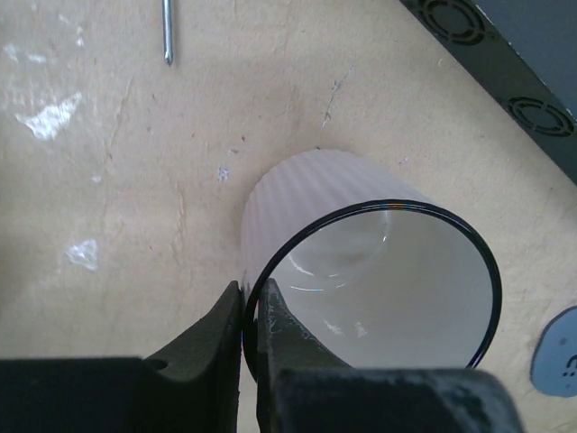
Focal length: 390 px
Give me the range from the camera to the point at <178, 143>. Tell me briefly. The depth is 7.9 inches.
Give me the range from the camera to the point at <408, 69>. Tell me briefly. The depth is 8.7 inches.
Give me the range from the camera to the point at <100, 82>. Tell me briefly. The depth is 7.2 inches.
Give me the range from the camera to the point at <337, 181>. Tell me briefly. The depth is 5.9 inches.
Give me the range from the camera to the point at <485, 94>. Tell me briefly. The depth is 9.3 inches.
